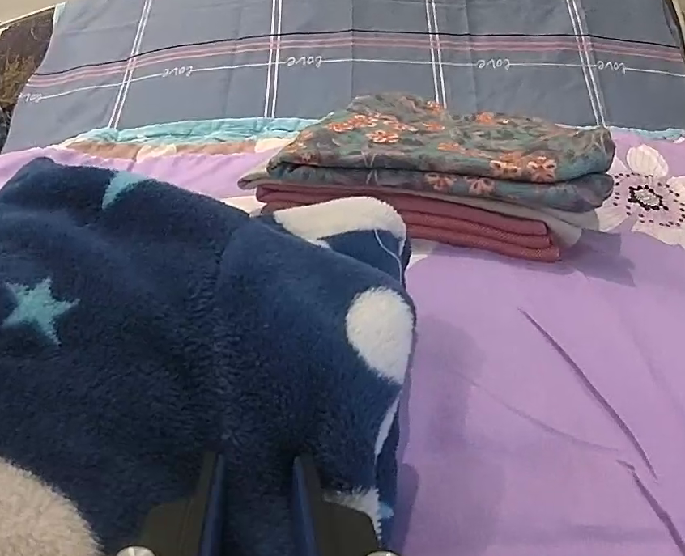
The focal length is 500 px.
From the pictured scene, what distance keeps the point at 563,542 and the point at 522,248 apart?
0.18m

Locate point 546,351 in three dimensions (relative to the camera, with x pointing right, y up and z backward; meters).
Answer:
(0.085, -0.027, -0.192)

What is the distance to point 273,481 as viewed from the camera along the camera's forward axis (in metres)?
0.10

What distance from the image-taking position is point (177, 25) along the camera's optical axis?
93.5cm

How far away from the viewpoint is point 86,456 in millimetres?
92

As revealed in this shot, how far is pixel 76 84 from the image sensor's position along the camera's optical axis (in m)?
0.93

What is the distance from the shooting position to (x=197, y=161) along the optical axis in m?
0.76

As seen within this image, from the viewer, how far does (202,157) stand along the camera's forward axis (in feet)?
2.55

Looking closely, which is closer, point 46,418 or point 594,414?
point 46,418

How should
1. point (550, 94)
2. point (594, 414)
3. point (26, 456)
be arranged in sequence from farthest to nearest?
point (550, 94)
point (594, 414)
point (26, 456)

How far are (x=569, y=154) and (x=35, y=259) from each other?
0.862ft

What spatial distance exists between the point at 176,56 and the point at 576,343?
3.211 ft

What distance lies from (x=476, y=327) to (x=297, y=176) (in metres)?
0.14

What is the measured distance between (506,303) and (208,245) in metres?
0.14

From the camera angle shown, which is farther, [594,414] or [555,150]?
[555,150]

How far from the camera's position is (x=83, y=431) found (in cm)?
9.7

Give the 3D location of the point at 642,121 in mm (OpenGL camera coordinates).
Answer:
(617, 333, -842)

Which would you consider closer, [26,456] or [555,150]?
[26,456]

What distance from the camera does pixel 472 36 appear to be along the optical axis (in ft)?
2.93

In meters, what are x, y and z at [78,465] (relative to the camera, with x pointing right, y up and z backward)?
(-0.056, -0.040, -0.090)

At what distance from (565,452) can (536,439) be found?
0.037 ft

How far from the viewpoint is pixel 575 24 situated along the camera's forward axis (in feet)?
2.85

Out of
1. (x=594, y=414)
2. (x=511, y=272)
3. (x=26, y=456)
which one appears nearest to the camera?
(x=26, y=456)
